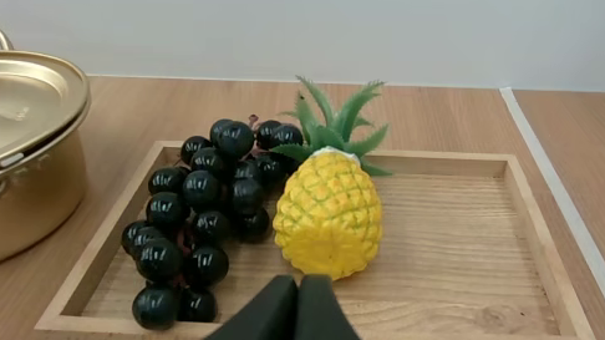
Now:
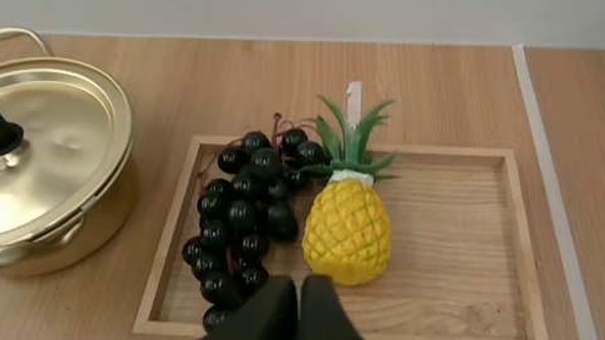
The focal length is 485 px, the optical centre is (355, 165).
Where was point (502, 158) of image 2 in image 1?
[504, 163]
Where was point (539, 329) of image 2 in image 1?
[580, 323]
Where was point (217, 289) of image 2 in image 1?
[158, 259]
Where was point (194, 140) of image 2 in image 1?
[157, 144]
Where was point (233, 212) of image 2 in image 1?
[190, 184]
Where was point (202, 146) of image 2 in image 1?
[165, 150]
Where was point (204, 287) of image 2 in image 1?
[141, 259]
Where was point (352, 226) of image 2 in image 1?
[336, 186]
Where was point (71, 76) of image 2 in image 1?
[26, 67]
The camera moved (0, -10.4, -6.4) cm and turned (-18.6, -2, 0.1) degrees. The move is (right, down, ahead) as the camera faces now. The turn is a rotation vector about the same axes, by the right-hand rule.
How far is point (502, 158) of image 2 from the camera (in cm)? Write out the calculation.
Same point in image 1: (504, 163)
Lens distortion: small
With the camera's turn undone = (504, 163) rotated by (18.6, 2, -0.1) degrees = (532, -2)
Shift in y = -2 - 158 = -160 px
Pixels from centre = -2 - 165 = -167 px
Depth = (focal length * move down - pixels from centre * move ahead) / shift = (485 * (-10.4) - (-167) * (-6.4)) / (-160) = (-5044 - 1068.8) / (-160) = -6112.8 / (-160) = 38.2 cm
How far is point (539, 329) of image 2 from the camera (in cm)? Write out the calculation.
Same point in image 1: (580, 323)
Lens distortion: small
With the camera's turn undone = (580, 323) rotated by (18.6, 2, -0.1) degrees = (589, 161)
Shift in y = 161 - 329 = -168 px
Pixels from centre = 161 - 165 = -4 px
Depth = (focal length * move down - pixels from centre * move ahead) / shift = (485 * (-10.4) - (-4) * (-6.4)) / (-168) = (-5044 - 25.6) / (-168) = -5069.6 / (-168) = 30.2 cm
